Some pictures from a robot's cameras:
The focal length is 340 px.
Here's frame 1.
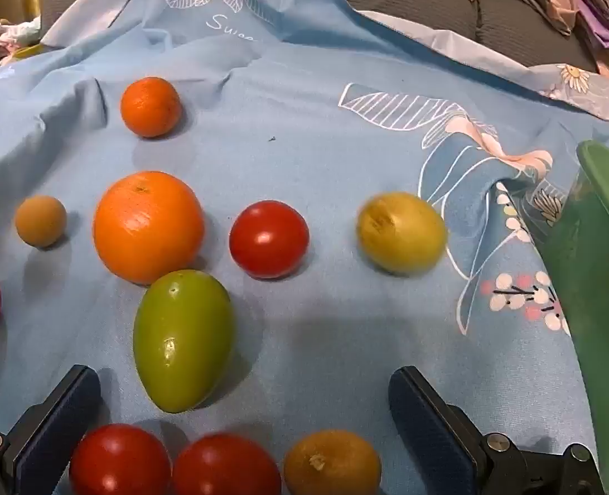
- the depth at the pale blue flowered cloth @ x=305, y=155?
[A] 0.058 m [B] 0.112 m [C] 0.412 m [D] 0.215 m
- D
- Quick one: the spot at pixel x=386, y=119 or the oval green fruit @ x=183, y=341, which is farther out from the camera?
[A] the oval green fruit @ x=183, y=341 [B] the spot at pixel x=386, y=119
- B
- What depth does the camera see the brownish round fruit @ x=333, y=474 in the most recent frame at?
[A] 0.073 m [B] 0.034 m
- A
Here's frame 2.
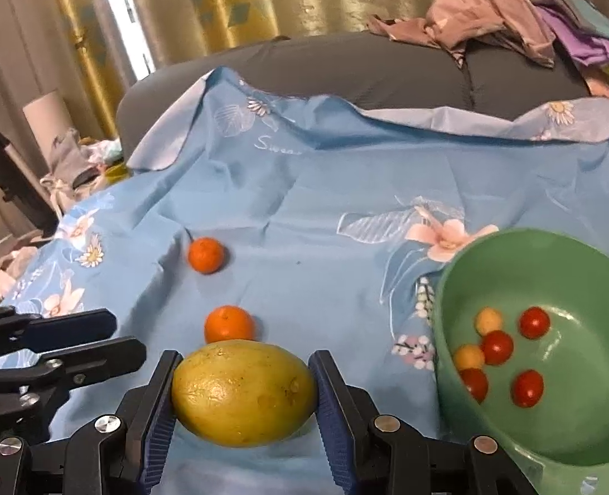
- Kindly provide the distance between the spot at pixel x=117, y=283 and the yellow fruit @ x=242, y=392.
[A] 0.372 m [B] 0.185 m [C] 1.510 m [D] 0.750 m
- A
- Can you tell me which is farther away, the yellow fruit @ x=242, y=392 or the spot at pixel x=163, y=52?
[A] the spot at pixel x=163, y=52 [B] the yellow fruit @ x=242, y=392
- A
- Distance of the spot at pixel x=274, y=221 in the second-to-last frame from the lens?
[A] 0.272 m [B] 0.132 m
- B
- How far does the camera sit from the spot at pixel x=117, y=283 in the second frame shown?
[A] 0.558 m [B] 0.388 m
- B
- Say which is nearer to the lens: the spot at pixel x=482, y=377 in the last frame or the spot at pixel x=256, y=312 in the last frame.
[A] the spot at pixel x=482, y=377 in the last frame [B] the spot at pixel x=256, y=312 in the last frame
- A
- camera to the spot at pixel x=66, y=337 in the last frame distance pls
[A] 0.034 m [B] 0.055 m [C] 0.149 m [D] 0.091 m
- C
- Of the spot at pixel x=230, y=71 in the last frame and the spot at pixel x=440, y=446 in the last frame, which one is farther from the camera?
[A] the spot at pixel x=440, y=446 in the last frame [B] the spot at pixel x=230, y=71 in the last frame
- B
